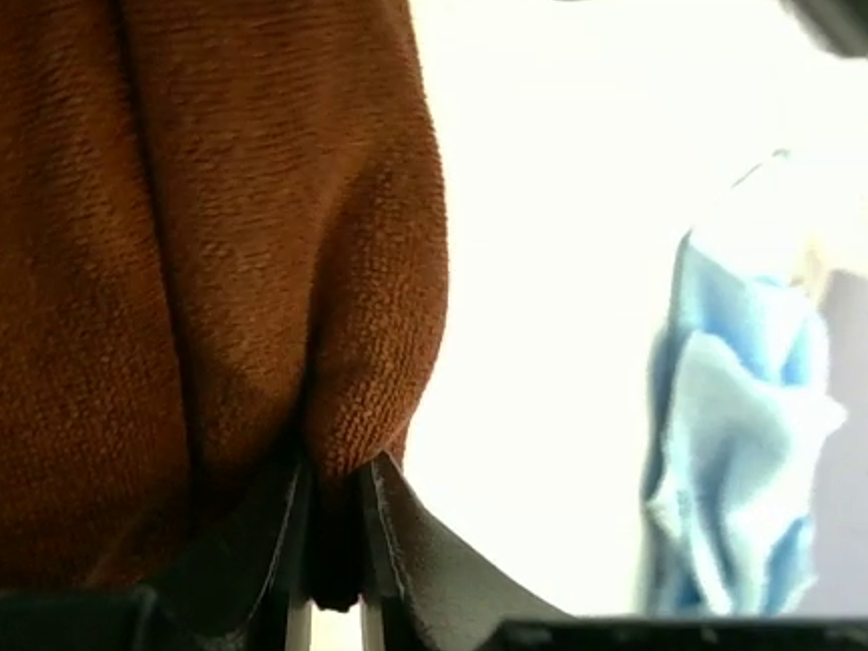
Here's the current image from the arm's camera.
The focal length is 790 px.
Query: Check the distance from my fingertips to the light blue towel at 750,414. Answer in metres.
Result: 0.246 metres
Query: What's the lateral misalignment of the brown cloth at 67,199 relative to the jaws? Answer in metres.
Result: Left by 0.039 metres
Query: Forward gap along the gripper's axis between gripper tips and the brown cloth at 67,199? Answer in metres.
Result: 0.011 metres
